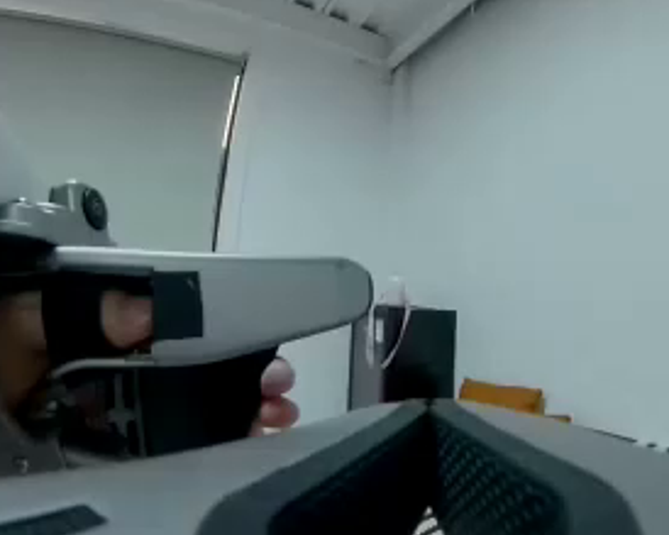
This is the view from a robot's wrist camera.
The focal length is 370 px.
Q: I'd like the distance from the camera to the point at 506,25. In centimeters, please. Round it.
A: The depth is 143 cm.
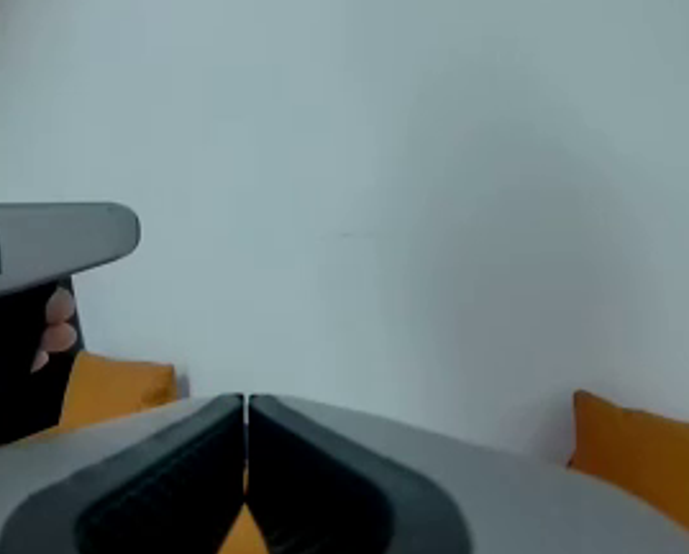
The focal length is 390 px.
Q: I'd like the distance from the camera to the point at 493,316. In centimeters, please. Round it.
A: The depth is 48 cm.
